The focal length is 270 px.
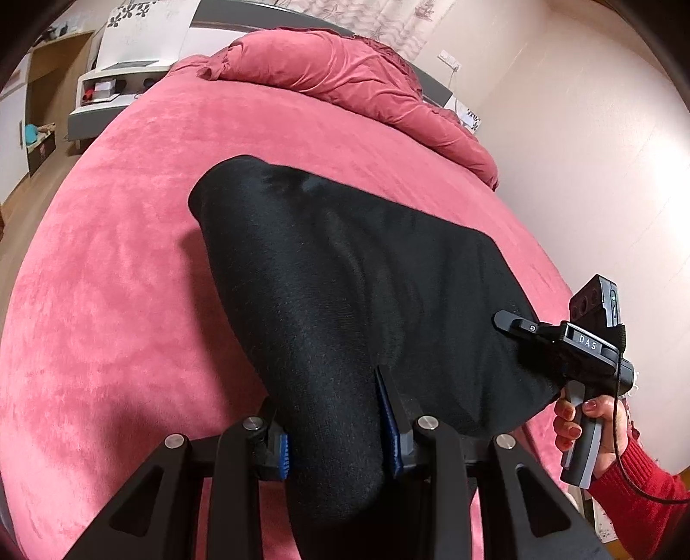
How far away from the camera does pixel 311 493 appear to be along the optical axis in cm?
7.5

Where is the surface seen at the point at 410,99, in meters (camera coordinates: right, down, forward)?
(0.317, -0.928, 0.930)

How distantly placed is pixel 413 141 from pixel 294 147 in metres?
0.816

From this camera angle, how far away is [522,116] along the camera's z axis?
5.091 ft

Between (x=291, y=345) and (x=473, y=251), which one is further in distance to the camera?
(x=473, y=251)

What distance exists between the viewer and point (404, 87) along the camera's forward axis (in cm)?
105.3

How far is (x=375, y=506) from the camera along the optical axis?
0.069 meters

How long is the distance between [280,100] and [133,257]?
0.683m

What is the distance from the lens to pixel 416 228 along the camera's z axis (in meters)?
0.245

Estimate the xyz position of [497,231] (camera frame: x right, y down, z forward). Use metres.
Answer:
(0.494, -0.225, 0.718)

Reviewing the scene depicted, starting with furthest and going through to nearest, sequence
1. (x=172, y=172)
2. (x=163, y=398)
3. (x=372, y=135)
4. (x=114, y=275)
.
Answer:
(x=372, y=135)
(x=172, y=172)
(x=114, y=275)
(x=163, y=398)

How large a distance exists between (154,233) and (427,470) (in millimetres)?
271

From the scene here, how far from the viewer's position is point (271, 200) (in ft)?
0.499

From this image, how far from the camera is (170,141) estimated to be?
0.968 feet

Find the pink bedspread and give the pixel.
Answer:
[108,302]

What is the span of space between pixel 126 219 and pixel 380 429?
0.287m

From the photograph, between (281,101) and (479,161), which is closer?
(281,101)

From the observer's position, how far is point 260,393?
0.159 meters
